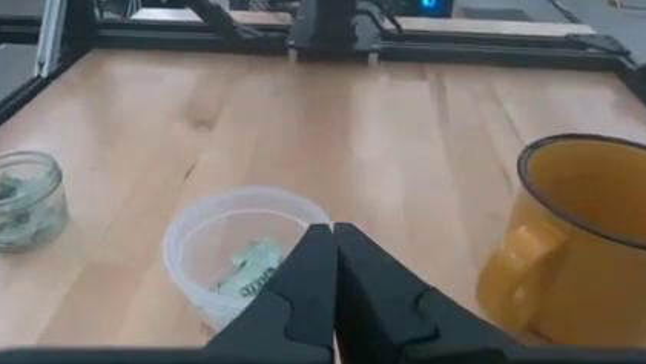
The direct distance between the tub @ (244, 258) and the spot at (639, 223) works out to 26cm.
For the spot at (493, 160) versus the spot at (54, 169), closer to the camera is the spot at (54, 169).
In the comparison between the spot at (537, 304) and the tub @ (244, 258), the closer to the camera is the spot at (537, 304).
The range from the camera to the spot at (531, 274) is 27cm.
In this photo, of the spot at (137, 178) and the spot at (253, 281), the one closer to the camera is the spot at (253, 281).
